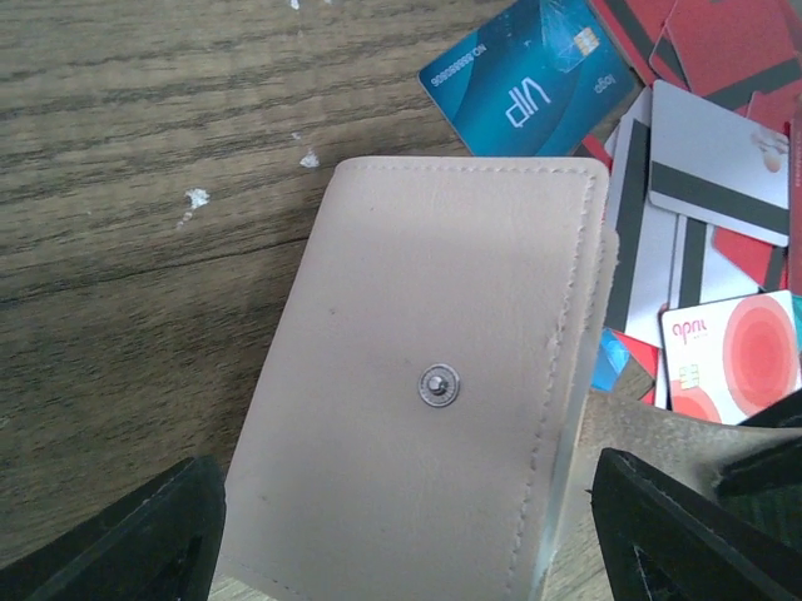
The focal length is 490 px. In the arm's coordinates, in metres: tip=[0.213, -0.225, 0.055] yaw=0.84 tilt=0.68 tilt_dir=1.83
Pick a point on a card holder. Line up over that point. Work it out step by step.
Card holder: at (380, 485)
Where the gripper would land: (406, 482)
Error right in the picture ≈ -0.004 m
Error up in the picture ≈ -0.002 m
Picture right, in the arm's axes = (cos(yaw), sin(yaw)) = (cos(0.84), sin(0.84)) = (0.667, 0.745)
Picture up, in the arm's axes = (-sin(yaw), cos(yaw)) = (-0.745, 0.667)
Move = error right · picture right + error up · picture up = -0.004 · (0.667, 0.745) + (-0.002) · (-0.745, 0.667) = (-0.001, -0.004) m
Goal = tip + move = (0.213, -0.225) + (-0.001, -0.004) = (0.212, -0.229) m
Distance to move = √((-0.001)² + (-0.004)²) = 0.004 m
Lined up before the move (within 0.02 m)? 0.004 < 0.02, so yes
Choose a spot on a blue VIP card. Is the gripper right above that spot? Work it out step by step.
Blue VIP card: at (530, 82)
Where the gripper would land: (406, 482)
Error right in the picture ≈ 0.068 m
Error up in the picture ≈ 0.123 m
Picture right, in the arm's axes = (cos(yaw), sin(yaw)) = (cos(0.84), sin(0.84)) = (0.667, 0.745)
Picture up, in the arm's axes = (-sin(yaw), cos(yaw)) = (-0.745, 0.667)
Move = error right · picture right + error up · picture up = 0.068 · (0.667, 0.745) + 0.123 · (-0.745, 0.667) = (-0.046, 0.133) m
Goal = tip + move = (0.213, -0.225) + (-0.046, 0.133) = (0.167, -0.092) m
Distance to move = √((-0.046)² + 0.133²) = 0.141 m
Lined up (within 0.02 m)? 0.141 ≥ 0.02, so no
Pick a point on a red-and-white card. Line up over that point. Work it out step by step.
Red-and-white card: at (731, 349)
Where the gripper would land: (406, 482)
Error right in the picture ≈ 0.166 m
Error up in the picture ≈ 0.027 m
Picture right, in the arm's axes = (cos(yaw), sin(yaw)) = (cos(0.84), sin(0.84)) = (0.667, 0.745)
Picture up, in the arm's axes = (-sin(yaw), cos(yaw)) = (-0.745, 0.667)
Move = error right · picture right + error up · picture up = 0.166 · (0.667, 0.745) + 0.027 · (-0.745, 0.667) = (0.091, 0.142) m
Goal = tip + move = (0.213, -0.225) + (0.091, 0.142) = (0.304, -0.083) m
Distance to move = √(0.091² + 0.142²) = 0.169 m
Lined up before the move (within 0.02 m)? 0.169 ≥ 0.02, so no
